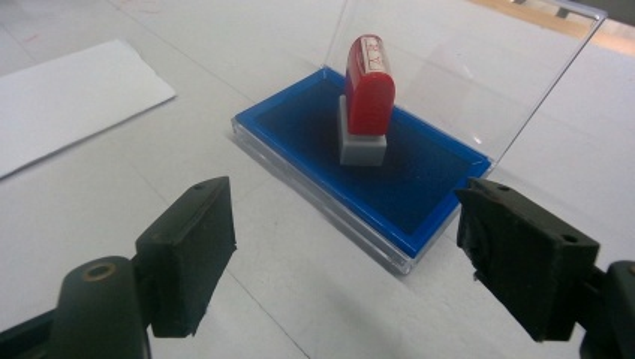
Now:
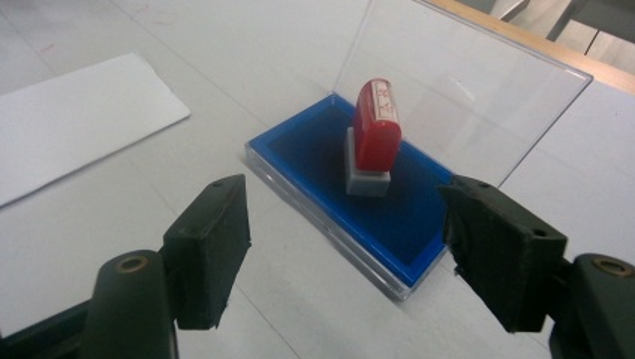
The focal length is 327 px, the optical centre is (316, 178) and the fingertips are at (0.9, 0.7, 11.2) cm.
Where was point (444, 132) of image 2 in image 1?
[444, 103]
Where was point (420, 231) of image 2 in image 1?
[421, 199]
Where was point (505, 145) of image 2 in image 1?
[507, 112]
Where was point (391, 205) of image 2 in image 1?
[389, 173]
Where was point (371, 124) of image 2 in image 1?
[361, 79]
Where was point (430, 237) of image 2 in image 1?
[433, 205]
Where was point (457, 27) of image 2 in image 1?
out of view
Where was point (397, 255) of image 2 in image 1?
[398, 225]
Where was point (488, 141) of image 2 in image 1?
[490, 109]
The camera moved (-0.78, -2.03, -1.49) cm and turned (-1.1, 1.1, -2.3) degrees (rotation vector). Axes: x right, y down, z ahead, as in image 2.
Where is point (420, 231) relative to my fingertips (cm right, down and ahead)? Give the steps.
Match in image 1: (421, 199)
Lens distortion: small
Corrected for the turn = (421, 199) rotated by (1.1, -1.1, 2.3) degrees = (413, 197)
Parallax in y = 197 - 231 = -34 px
Pixels from centre = 197 - 178 = 19 px
Depth = (focal length · move down - pixels from centre · move ahead) / parallax = (327 · (-2.03) - 19 · (-1.49)) / (-34) = (-663.81 - (-28.31)) / (-34) = -635.5 / (-34) = 18.7 cm
Right of the camera = (x - centre x) · depth / focal length = (420 - 316) · 18.7 / 327 = 5.9 cm
Down from the camera = (y - centre y) · depth / focal length = (231 - 178) · 18.7 / 327 = 3.0 cm
From the fingertips = (right, down, depth) - fingertips = (5.9, 3.0, 18.7) - (0.9, 0.7, 11.2) = (5.0, 2.3, 7.5) cm
Between the fingers? no
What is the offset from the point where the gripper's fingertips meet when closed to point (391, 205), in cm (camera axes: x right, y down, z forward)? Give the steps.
Match in image 1: (389, 173)
Lens distortion: small
Corrected for the turn = (389, 173) rotated by (1.1, -1.1, 2.3) degrees = (383, 170)
Parallax in y = 170 - 205 = -35 px
Pixels from centre = 170 - 178 = -8 px
Depth = (focal length · move down - pixels from centre · move ahead) / parallax = (327 · (-2.03) - (-8) · (-1.49)) / (-35) = (-663.81 - 11.92) / (-35) = -675.73 / (-35) = 19.3 cm
Right of the camera = (x - centre x) · depth / focal length = (391 - 316) · 19.3 / 327 = 4.4 cm
Down from the camera = (y - centre y) · depth / focal length = (205 - 178) · 19.3 / 327 = 1.6 cm
From the fingertips = (right, down, depth) - fingertips = (4.4, 1.6, 19.3) - (0.9, 0.7, 11.2) = (3.5, 0.9, 8.1) cm
Between the fingers? no
